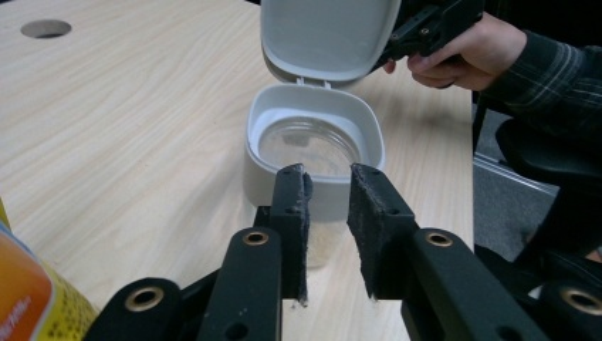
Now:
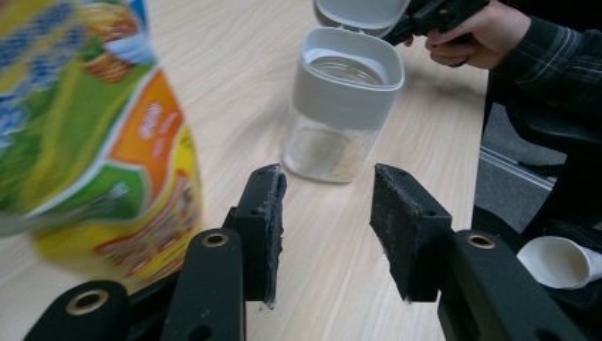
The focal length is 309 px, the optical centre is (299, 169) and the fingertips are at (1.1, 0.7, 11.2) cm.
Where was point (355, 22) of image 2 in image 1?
[318, 71]
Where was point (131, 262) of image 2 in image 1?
out of view
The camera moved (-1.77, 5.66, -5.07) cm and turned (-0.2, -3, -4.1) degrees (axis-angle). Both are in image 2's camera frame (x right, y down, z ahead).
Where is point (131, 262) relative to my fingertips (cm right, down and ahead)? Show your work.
Same point in image 1: out of view, so can't triangulate
Estimated depth ≈ 13.0 cm
Right of the camera = (x − centre x) × depth ÷ focal length = (131 − 299) × 13.0 ÷ 309 = -7.1 cm
Down from the camera = (y − centre y) × depth ÷ focal length = (262 − 169) × 13.0 ÷ 309 = 3.9 cm
Offset = (right, down, depth) − fingertips = (-7.1, 3.9, 13.0) − (1.1, 0.7, 11.2) = (-8.2, 3.2, 1.8) cm
If I closed now, would that point be between the fingertips? no
